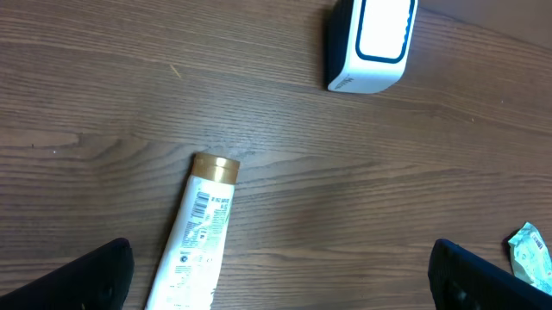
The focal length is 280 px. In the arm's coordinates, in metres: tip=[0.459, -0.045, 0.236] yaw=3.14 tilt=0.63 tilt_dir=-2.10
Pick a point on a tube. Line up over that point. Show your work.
Tube: at (188, 270)
Going straight down, the gripper lands at: (207, 203)
Offset right in the image ≈ -0.016 m
Offset up in the image ≈ -0.070 m
Image right, in the arm's axes = (cos(yaw), sin(yaw)) = (cos(3.14), sin(3.14)) = (-1.000, 0.002)
Image up, in the arm's axes = (-sin(yaw), cos(yaw)) = (-0.002, -1.000)
Move = offset right × image right + offset up × image up = -0.016 × (-1.000, 0.002) + (-0.070) × (-0.002, -1.000) = (0.016, 0.070) m
New position = tip + move = (0.459, -0.045) + (0.016, 0.070) = (0.475, 0.025) m
Distance to move = √(0.016² + 0.070²) = 0.072 m
Lined up already (within 0.02 m)? 0.072 ≥ 0.02, so no
